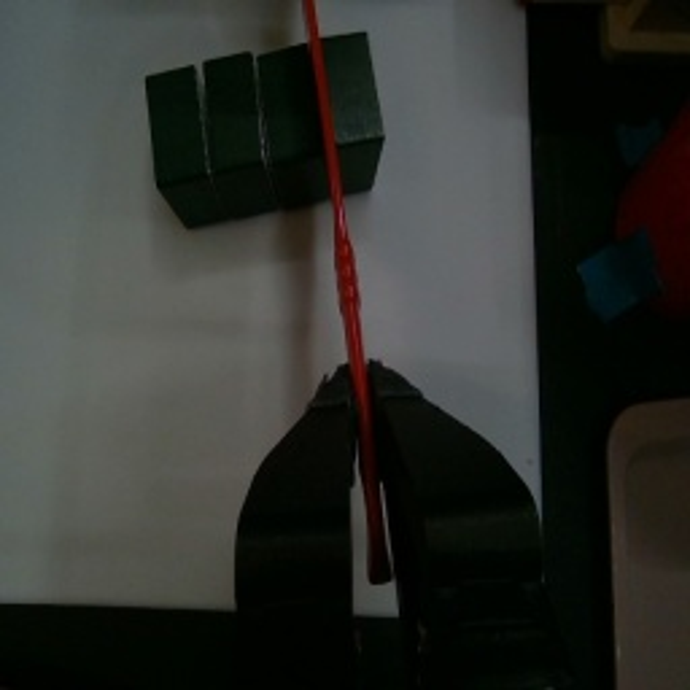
The spot at (448, 219) is how far from the camera? Tell me briefly. Maybe 19.0cm.
how much farther is the spot at (141, 90) compared to the spot at (316, 160)
Tell me briefly. Roughly 3.2cm.
Depth check: which is nearer the camera, the spot at (529, 524) or the spot at (14, 200)? Tell me briefly. The spot at (529, 524).
How far does the camera sit from the spot at (427, 222)? Answer in a sentence. I'd estimate 19.0cm.
